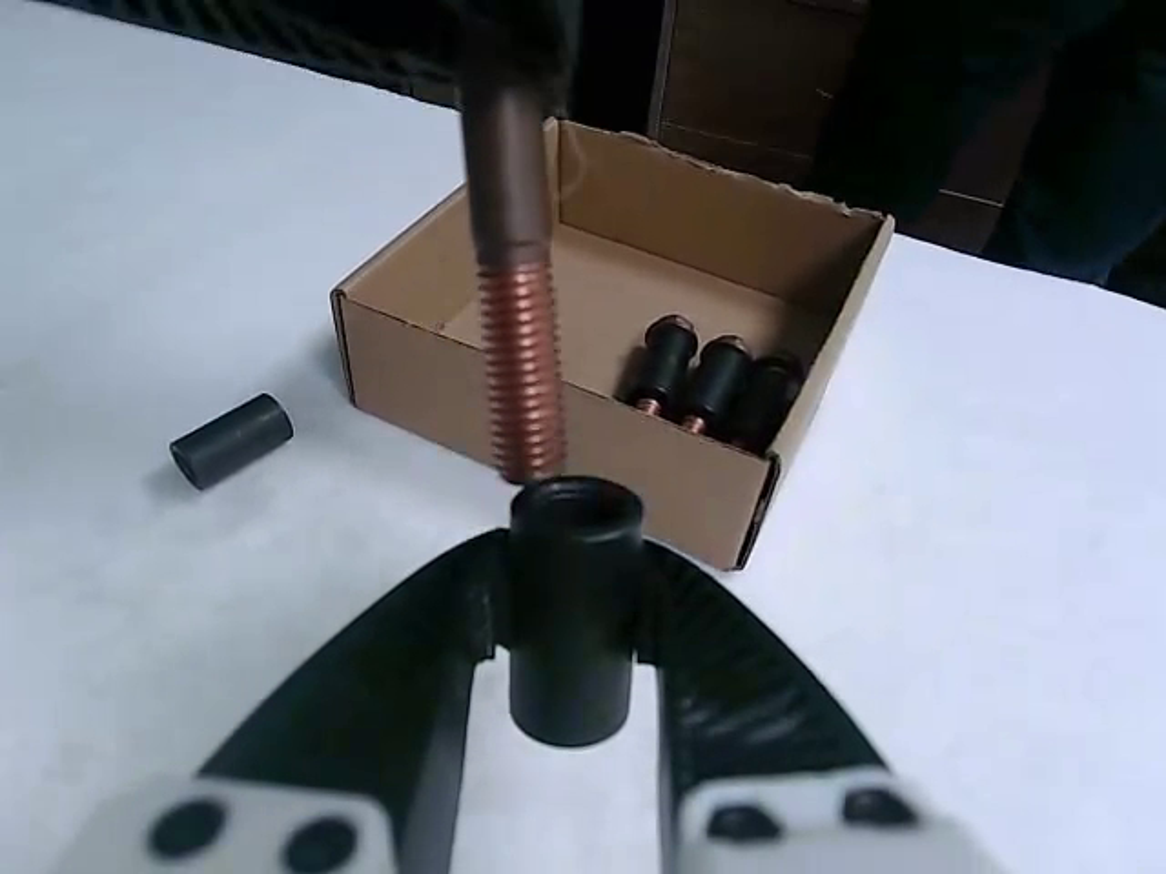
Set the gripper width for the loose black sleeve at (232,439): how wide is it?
It measures about 18 mm.
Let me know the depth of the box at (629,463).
That's 255 mm.
